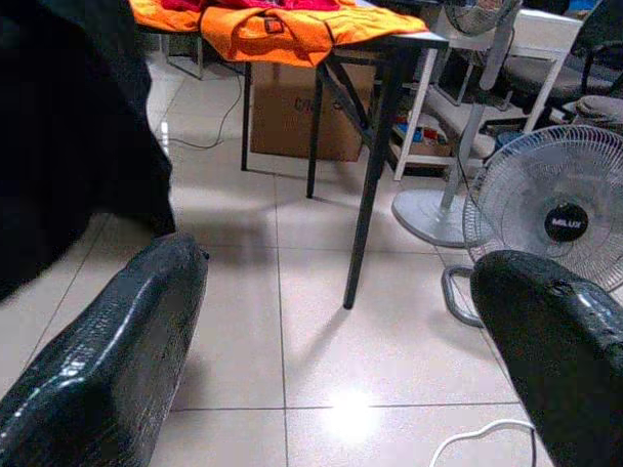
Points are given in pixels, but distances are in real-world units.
From the spot at (335, 341) to the spot at (279, 363) it is 14.9 cm.
The spot at (274, 222) sits 137.5 cm from the camera.
Relative to the camera, the spot at (309, 297) sits at a depth of 111.8 cm.
From the viewpoint of this photo, the spot at (607, 302) is 7.1 cm away.
In the real scene, the spot at (61, 345) and the spot at (274, 222) are separated by 131.8 cm, point to point.
In this image, the depth of the spot at (61, 345) is roughly 6.1 cm.
